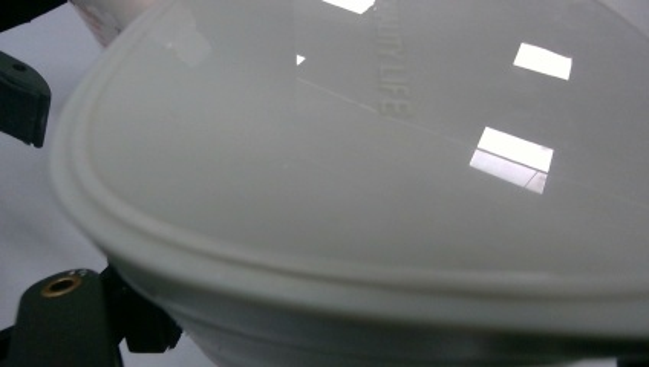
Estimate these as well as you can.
Input: checking depth order, point column 60, row 37 or point column 28, row 150 nearer the camera?
Output: Point column 28, row 150, it seems.
Input: checking depth order, point column 40, row 28 or point column 32, row 178 nearer the camera?
Output: Point column 32, row 178, it seems.
Input: checking depth order, point column 46, row 248 or point column 25, row 89 nearer the camera?
Output: Point column 25, row 89, it seems.
Input: How far from the camera would you say point column 19, row 292 is?
Output: It's 152 millimeters away.
Input: Length of the straight line joining point column 32, row 178 and point column 46, row 248?
Output: Roughly 59 millimeters.
Input: Not the pixel distance, the real one: how far is point column 40, row 28 from point column 28, row 150?
Output: Approximately 206 millimeters.
Input: Compute the norm of the vector from point column 60, row 37 to point column 25, row 89.
Output: 308 millimeters or so.
